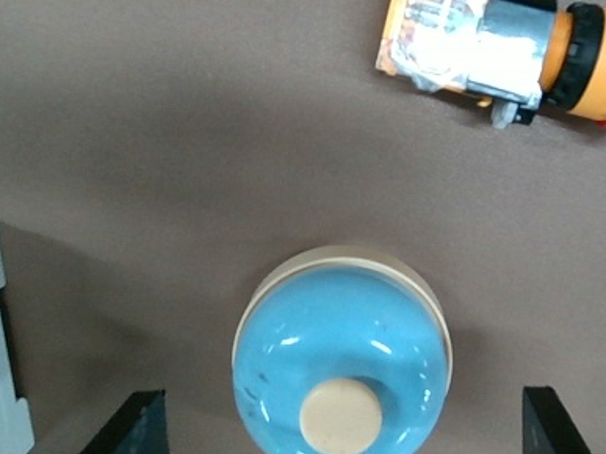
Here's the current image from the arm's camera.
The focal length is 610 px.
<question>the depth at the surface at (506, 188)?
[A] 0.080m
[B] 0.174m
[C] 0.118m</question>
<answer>[B] 0.174m</answer>
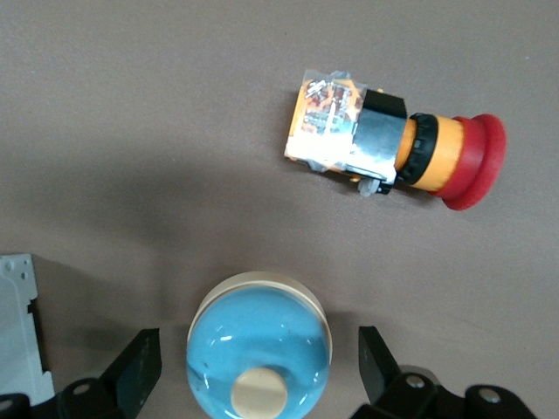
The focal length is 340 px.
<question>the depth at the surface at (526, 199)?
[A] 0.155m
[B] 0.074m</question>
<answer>[A] 0.155m</answer>
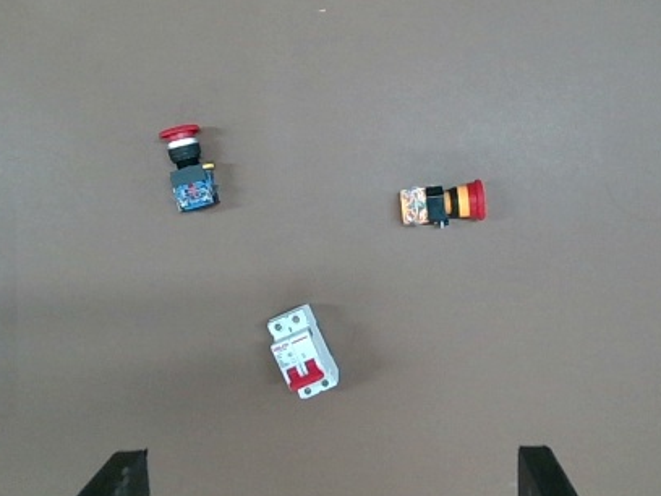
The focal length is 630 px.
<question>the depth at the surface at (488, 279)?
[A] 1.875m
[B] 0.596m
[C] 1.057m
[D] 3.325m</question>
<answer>[B] 0.596m</answer>
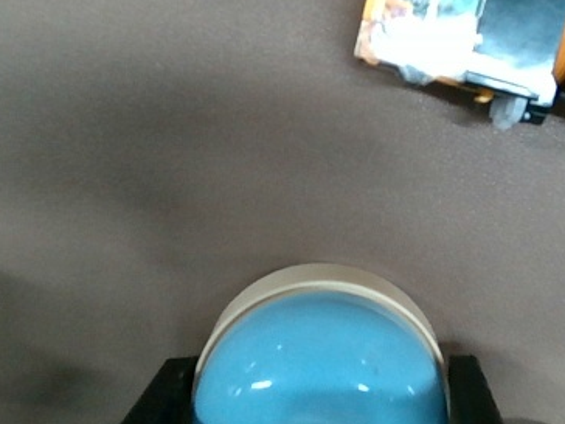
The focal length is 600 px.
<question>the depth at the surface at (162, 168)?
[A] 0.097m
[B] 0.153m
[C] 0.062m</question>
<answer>[B] 0.153m</answer>
